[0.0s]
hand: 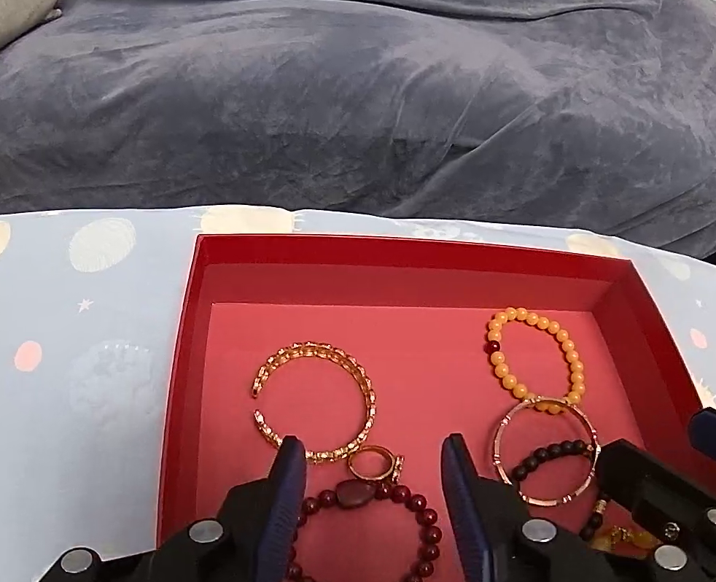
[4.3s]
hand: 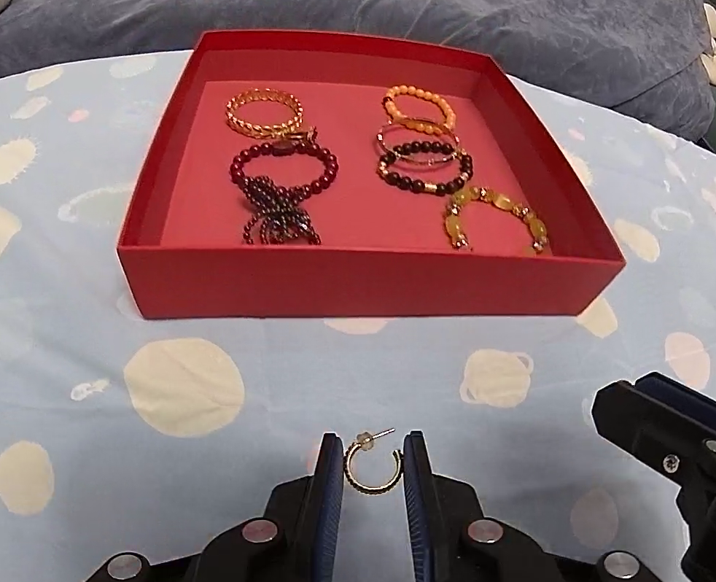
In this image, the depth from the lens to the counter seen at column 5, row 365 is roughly 168 millimetres.
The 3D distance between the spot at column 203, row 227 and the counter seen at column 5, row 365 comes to 130 millimetres.
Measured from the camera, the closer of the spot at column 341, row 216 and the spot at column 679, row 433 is the spot at column 679, row 433.
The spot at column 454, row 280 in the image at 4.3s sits 201 millimetres from the camera.
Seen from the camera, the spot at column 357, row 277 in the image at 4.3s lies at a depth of 190 millimetres.
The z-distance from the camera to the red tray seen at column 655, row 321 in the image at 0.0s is 210 millimetres.
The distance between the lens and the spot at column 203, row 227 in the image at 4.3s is 236 millimetres.
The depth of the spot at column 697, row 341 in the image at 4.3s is 250 millimetres.
